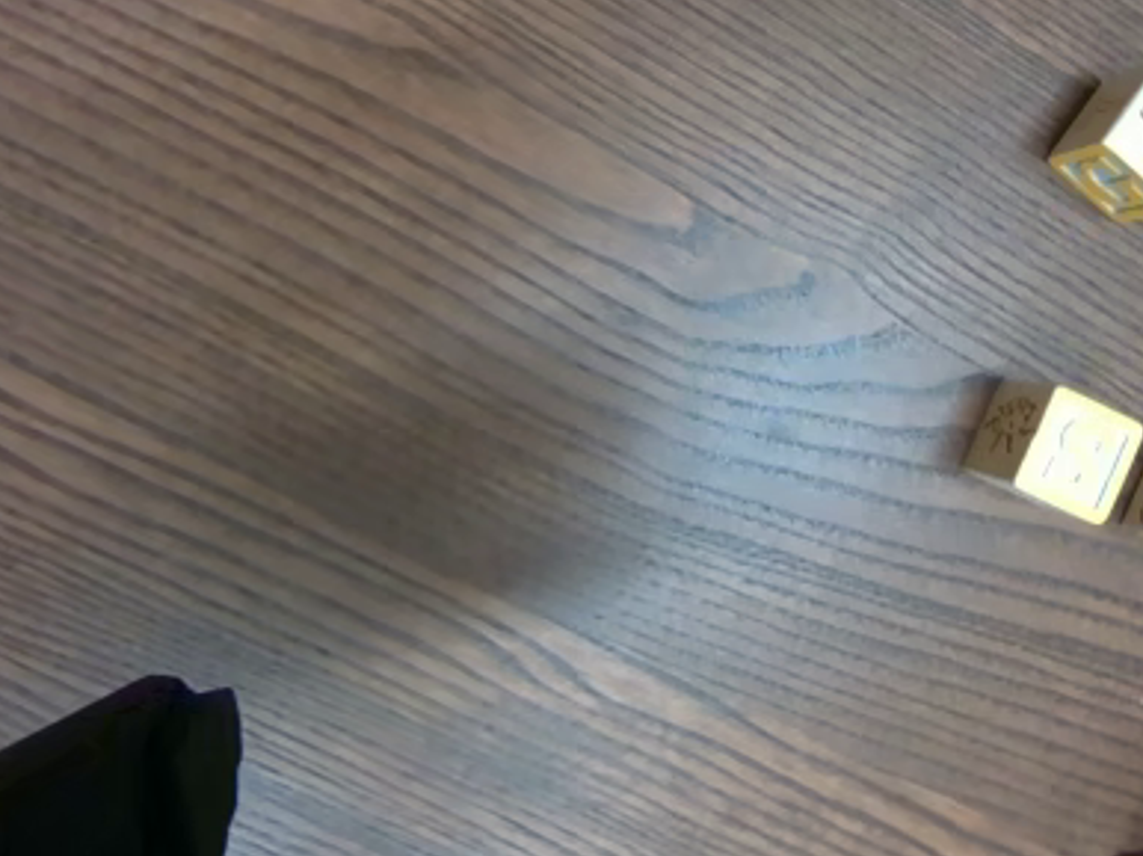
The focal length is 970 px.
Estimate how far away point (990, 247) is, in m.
0.287
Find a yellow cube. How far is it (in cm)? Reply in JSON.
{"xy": [1058, 448], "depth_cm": 26.1}
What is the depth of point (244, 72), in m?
0.248
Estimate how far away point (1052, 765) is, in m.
0.302
